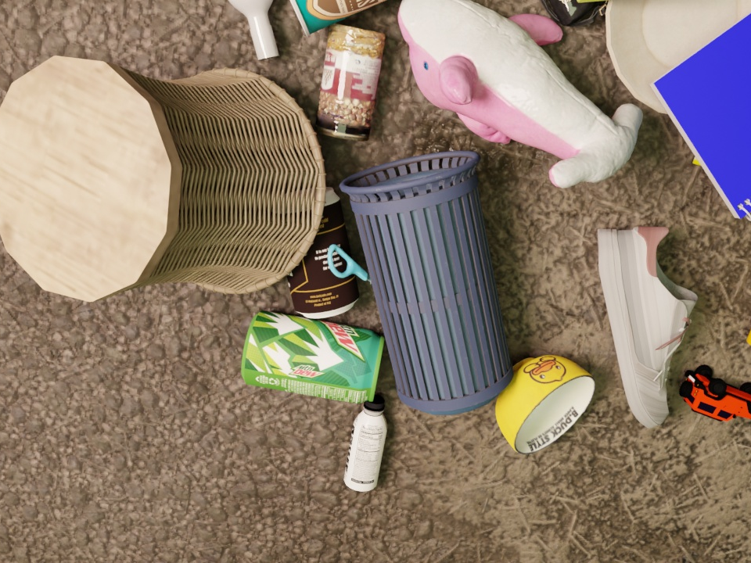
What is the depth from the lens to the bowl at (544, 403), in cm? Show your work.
Edges: (578, 364), (509, 444)
Real span across the view ≈ 11.8 cm
Span in pixels = √((578 − 509)² + (444 − 364)²) = 106 px
Focal length ≈ 720 px
Depth = focal length × real span / span in pixels = 720 × 11.8 / 106 = 80.2 cm
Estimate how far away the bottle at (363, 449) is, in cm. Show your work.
Edges: (376, 394), (358, 491)
Real span across the view ≈ 11.7 cm
Span in pixels = √((376 − 358)² + (491 − 394)²) = 99 px
Depth = focal length × real span / span in pixels = 720 × 11.7 / 99 = 85.1 cm
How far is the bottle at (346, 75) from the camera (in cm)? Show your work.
Edges: (357, 27), (340, 138)
Real span across the view ≈ 11.2 cm
Span in pixels = √((357 − 340)² + (138 − 27)²) = 112 px
Depth = focal length × real span / span in pixels = 720 × 11.2 / 112 = 72.0 cm
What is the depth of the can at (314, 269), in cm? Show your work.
Edges: (326, 187), (350, 309)
Real span across the view ≈ 13.2 cm
Span in pixels = √((350 − 326)² + (309 − 187)²) = 124 px
Depth = focal length × real span / span in pixels = 720 × 13.2 / 124 = 76.6 cm
